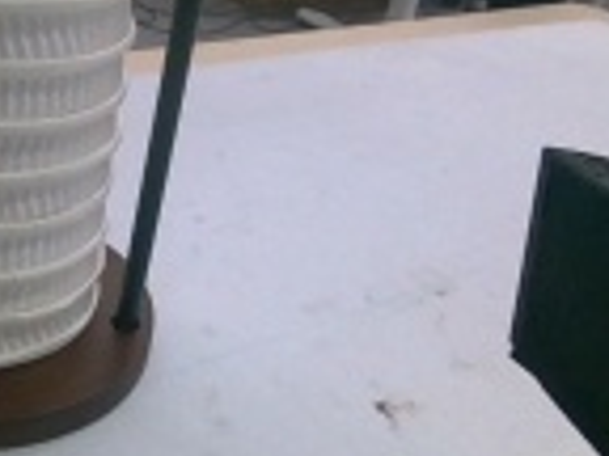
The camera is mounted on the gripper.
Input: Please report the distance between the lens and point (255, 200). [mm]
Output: 377 mm
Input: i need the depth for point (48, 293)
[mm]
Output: 239 mm
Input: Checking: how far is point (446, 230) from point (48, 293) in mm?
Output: 194 mm
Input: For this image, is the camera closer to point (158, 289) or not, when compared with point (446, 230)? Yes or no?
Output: yes
